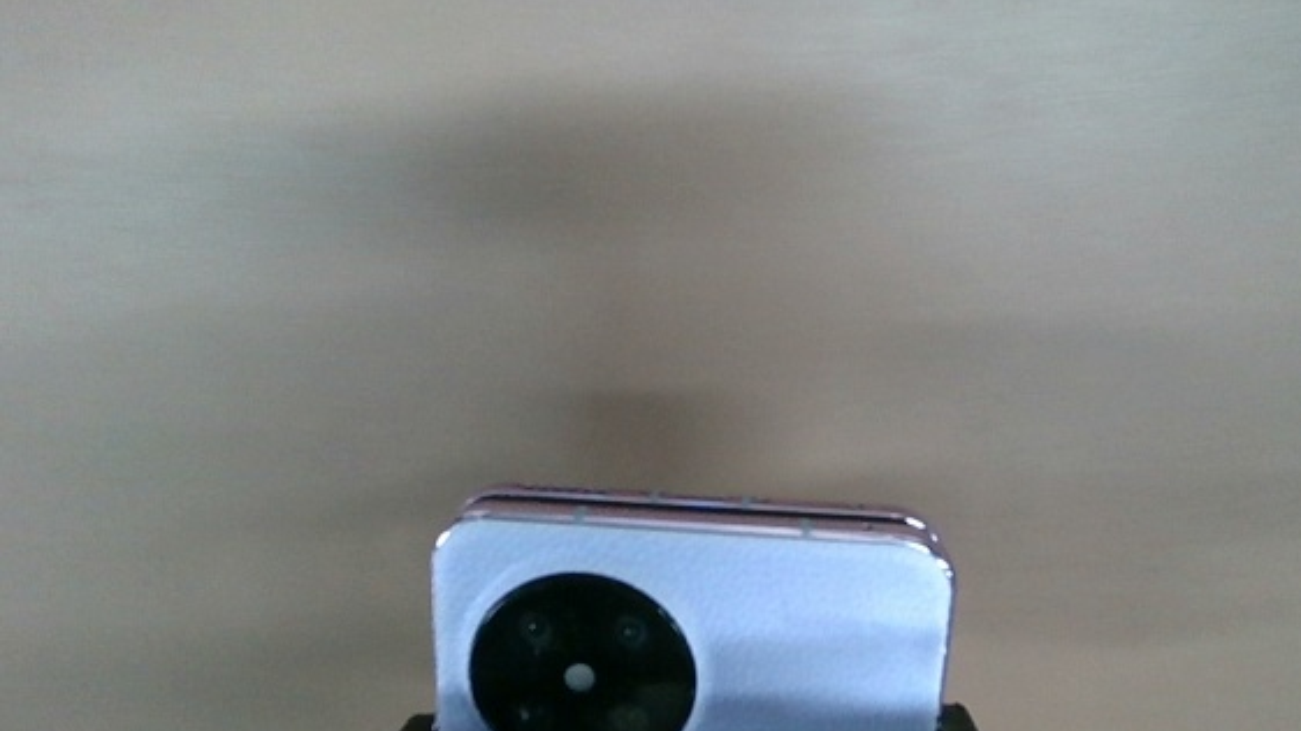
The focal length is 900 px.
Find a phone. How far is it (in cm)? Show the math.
Location: (692, 688)
Endpoints: (439, 724), (935, 724)
Apparent size = 935 - 439 = 496 px
Physical size ≈ 7.0 cm
Depth = focal length × physical size / apparent size = 900 × 7.0 / 496 = 12.7 cm
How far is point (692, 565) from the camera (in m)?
0.120
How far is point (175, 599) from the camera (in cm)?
25.8
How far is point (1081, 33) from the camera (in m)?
0.200
